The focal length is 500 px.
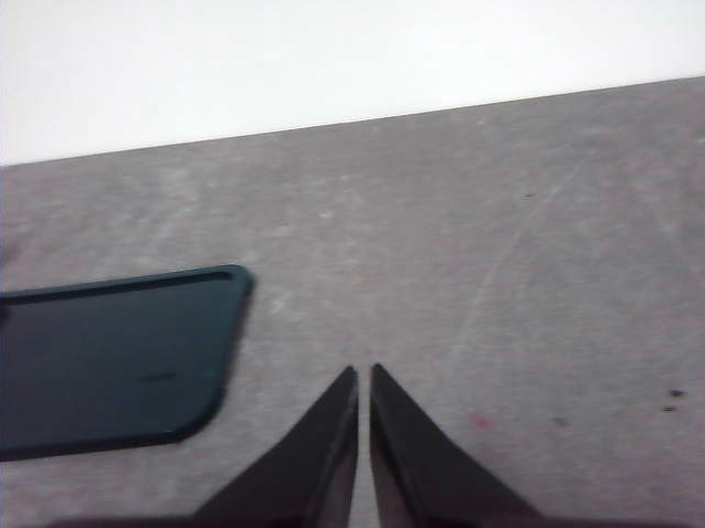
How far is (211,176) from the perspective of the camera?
1.934 ft

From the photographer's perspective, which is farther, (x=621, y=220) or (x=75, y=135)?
(x=75, y=135)

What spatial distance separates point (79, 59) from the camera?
2.126 feet

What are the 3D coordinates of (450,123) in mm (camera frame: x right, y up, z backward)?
(124, 179, -632)

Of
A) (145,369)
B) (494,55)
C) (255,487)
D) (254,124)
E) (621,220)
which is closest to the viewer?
(255,487)

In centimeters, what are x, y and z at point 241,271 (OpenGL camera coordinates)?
(-8.6, -0.6, -38.8)

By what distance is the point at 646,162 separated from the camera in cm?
46.2

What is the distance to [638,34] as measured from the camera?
1.989 feet

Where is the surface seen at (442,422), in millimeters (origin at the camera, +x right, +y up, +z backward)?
(45, -80, -251)

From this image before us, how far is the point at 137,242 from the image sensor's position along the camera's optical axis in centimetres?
46.9

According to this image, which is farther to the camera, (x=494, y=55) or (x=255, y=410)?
(x=494, y=55)

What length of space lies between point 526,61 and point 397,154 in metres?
0.223

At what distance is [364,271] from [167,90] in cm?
45.2

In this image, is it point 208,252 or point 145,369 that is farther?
point 208,252

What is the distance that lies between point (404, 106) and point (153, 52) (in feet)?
1.082

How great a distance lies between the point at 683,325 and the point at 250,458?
0.250 m

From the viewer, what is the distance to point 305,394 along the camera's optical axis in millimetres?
280

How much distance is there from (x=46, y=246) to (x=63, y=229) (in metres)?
0.034

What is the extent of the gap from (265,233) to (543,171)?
0.269 m

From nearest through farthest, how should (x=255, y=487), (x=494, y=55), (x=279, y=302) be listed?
(x=255, y=487) → (x=279, y=302) → (x=494, y=55)

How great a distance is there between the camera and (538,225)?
15.55 inches

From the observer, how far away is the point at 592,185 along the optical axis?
440 millimetres

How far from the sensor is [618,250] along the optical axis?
1.156 ft
